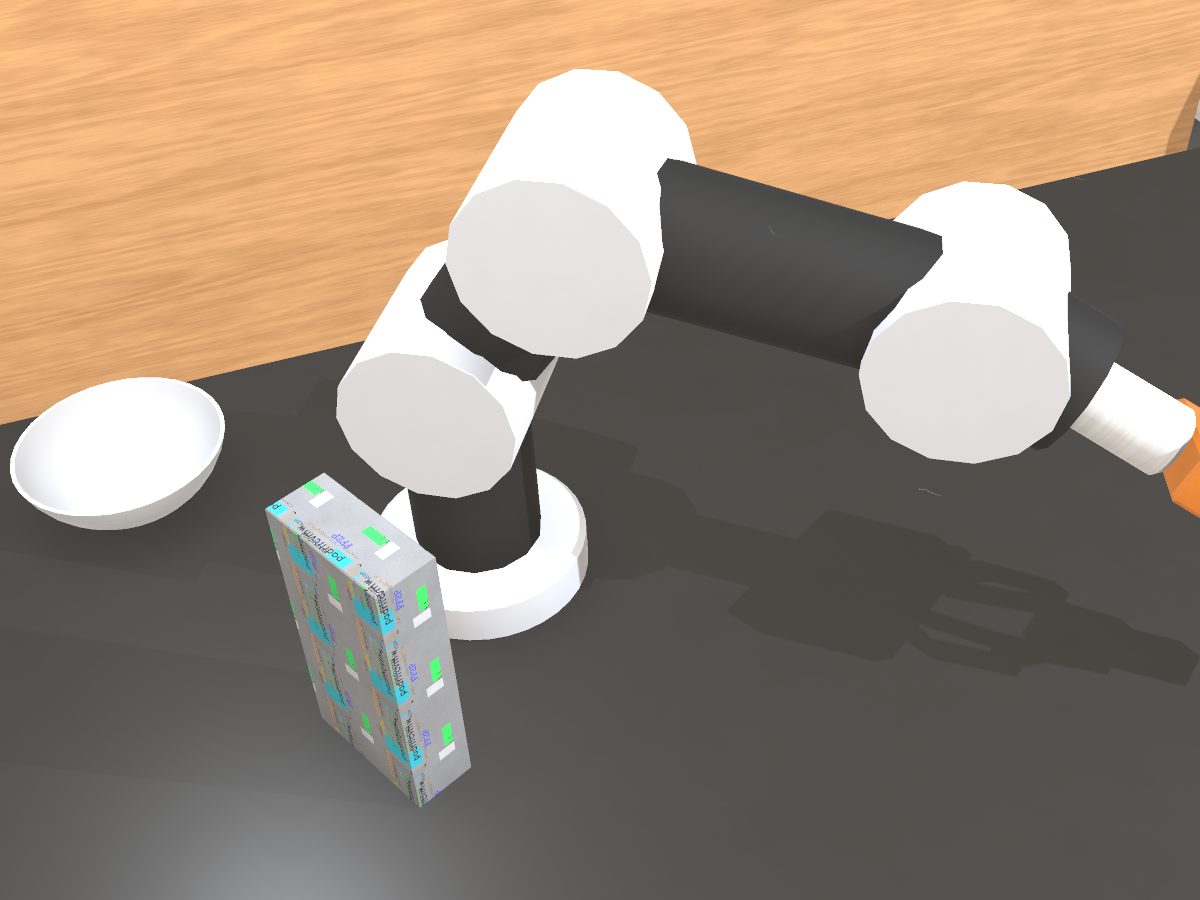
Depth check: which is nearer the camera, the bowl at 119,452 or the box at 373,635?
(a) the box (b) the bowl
(a)
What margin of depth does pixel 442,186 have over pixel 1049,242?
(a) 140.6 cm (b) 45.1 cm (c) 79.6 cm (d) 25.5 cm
(b)
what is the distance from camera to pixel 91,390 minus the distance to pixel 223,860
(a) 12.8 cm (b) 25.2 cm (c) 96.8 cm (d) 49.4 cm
(b)
